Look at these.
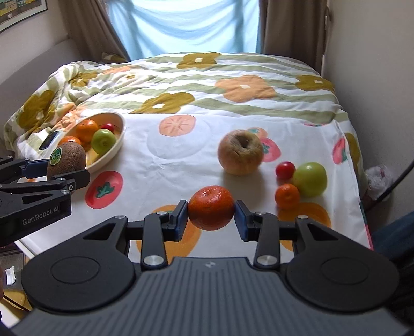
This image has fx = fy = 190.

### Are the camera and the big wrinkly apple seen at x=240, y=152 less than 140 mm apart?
No

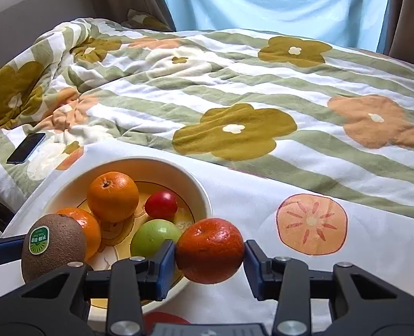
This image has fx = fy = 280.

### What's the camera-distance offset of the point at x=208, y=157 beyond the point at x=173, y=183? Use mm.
~311 mm

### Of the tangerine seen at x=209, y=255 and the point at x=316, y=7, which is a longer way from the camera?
The point at x=316, y=7

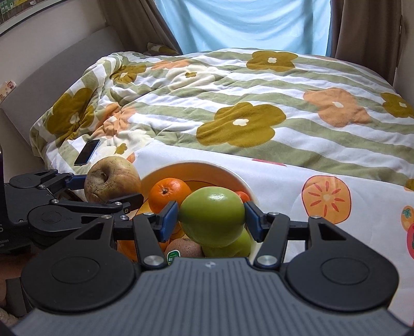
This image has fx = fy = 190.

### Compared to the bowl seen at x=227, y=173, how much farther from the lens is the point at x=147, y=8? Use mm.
~833 mm

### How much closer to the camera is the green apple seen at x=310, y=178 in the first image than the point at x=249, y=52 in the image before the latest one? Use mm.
792 mm

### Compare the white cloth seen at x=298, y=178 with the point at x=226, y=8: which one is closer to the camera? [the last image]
The white cloth seen at x=298, y=178

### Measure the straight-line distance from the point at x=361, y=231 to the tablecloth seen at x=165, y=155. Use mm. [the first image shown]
~339 mm

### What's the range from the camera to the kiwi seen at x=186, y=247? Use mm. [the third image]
~188 mm

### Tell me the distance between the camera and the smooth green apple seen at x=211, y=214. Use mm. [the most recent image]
~123 mm

